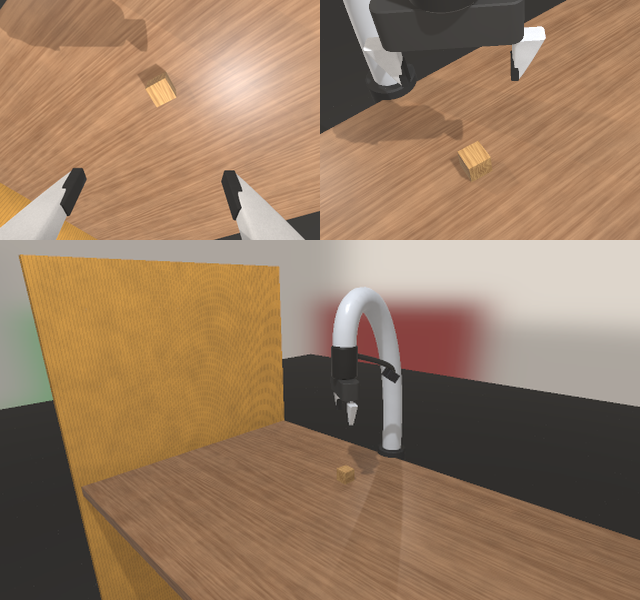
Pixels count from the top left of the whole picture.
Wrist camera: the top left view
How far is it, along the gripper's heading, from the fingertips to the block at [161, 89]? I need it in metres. 0.154 metres.
